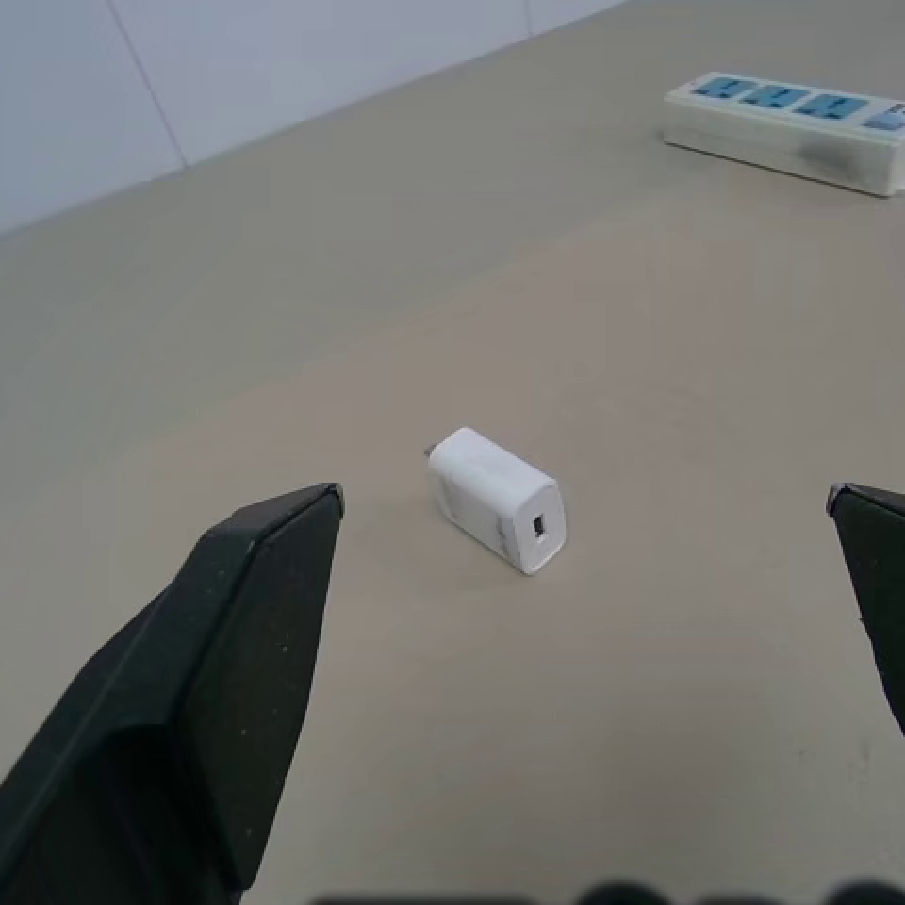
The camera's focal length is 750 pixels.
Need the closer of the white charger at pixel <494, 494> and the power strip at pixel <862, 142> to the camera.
white charger

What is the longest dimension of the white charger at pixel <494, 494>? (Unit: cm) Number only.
5.5

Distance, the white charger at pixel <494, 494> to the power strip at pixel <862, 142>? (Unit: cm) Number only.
30.3

